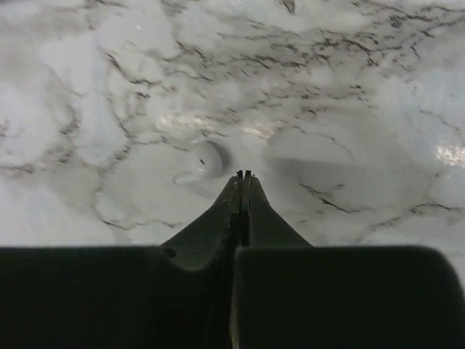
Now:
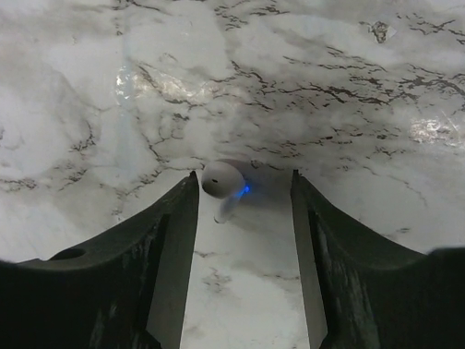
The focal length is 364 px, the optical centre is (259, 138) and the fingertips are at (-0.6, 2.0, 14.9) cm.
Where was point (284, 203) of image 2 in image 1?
[233, 168]
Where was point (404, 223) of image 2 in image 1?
[338, 179]
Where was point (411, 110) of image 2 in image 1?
[326, 69]
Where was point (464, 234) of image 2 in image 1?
[391, 186]
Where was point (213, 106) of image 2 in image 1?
[167, 83]
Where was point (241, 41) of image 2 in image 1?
[183, 23]
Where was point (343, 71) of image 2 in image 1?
[265, 41]
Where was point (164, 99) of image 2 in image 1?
[128, 80]
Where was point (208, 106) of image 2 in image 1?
[163, 83]
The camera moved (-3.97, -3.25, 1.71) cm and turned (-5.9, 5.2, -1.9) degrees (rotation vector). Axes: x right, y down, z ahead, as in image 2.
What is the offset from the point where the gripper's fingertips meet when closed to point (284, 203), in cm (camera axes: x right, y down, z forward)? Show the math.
In image 1: (233, 168)
Lens distortion: small
Without the rotation = (233, 168) rotated by (5.9, -5.2, 1.9) degrees = (199, 129)
Shift in x = 199 - 284 = -85 px
Pixels from centre = 199 - 259 = -60 px
Depth = (focal length * move right - pixels from centre * move ahead) / shift = (364 * (-3.97) - (-60) * 1.71) / (-85) = (-1445.08 - (-102.6)) / (-85) = -1342.48 / (-85) = 15.8 cm
Right of the camera = (x - centre x) * depth / focal length = (284 - 259) * 15.8 / 364 = 1.1 cm
Down from the camera = (y - centre y) * depth / focal length = (203 - 138) * 15.8 / 364 = 2.8 cm
From the fingertips = (right, down, depth) - fingertips = (1.1, 2.8, 15.8) - (-0.6, 2.0, 14.9) = (1.7, 0.8, 0.9) cm
Would the fingertips close on that exact spot? maybe
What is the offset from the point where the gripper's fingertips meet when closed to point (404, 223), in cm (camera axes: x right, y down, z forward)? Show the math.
In image 1: (338, 179)
Lens distortion: small
Without the rotation = (338, 179) rotated by (5.9, -5.2, 1.9) degrees = (303, 143)
Shift in x = 303 - 404 = -101 px
Pixels from centre = 303 - 259 = 44 px
Depth = (focal length * move right - pixels from centre * move ahead) / shift = (364 * (-3.97) - 44 * 1.71) / (-101) = (-1445.08 - 75.24) / (-101) = -1520.32 / (-101) = 15.1 cm
Right of the camera = (x - centre x) * depth / focal length = (404 - 259) * 15.1 / 364 = 6.0 cm
Down from the camera = (y - centre y) * depth / focal length = (223 - 138) * 15.1 / 364 = 3.5 cm
From the fingertips = (right, down, depth) - fingertips = (6.0, 3.5, 15.1) - (-0.6, 2.0, 14.9) = (6.6, 1.5, 0.2) cm
Would the fingertips close on that exact spot? no
